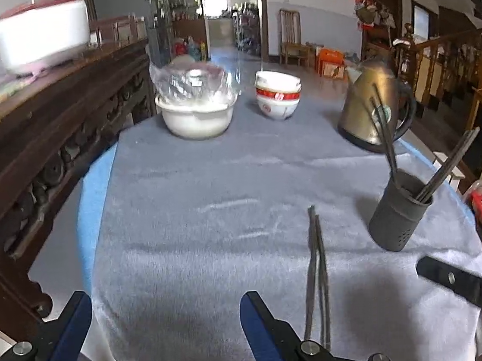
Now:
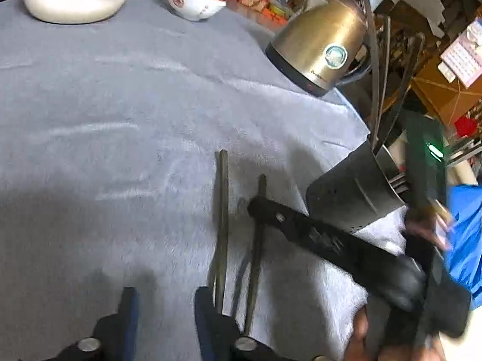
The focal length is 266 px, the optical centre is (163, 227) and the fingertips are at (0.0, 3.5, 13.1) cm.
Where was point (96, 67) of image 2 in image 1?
[225, 168]
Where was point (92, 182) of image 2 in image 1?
[235, 229]
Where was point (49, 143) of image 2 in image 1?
[209, 211]
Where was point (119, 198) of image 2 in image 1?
[251, 237]
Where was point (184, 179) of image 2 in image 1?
[285, 225]
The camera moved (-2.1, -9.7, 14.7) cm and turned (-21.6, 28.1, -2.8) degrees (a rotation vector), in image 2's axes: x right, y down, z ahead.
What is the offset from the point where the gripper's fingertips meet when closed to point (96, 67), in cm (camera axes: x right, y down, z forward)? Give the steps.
Same point in image 1: (225, 168)
Lens distortion: too large to triangulate
Depth: about 24.5 cm
Right of the camera: about -7.3 cm
Down from the camera: about -17.5 cm
Offset = (right, down, depth) - fingertips = (-7.3, -17.5, 24.5) - (0.0, 3.5, 13.1) = (-7.3, -21.0, 11.4) cm
Between the fingers? no
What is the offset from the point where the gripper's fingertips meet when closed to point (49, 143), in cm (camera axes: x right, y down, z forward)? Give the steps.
Same point in image 1: (209, 211)
Lens distortion: too large to triangulate
Depth: about 19.1 cm
Right of the camera: about -9.1 cm
Down from the camera: about -6.7 cm
Offset = (right, down, depth) - fingertips = (-9.1, -6.7, 19.1) - (0.0, 3.5, 13.1) = (-9.1, -10.2, 6.0) cm
Between the fingers? no
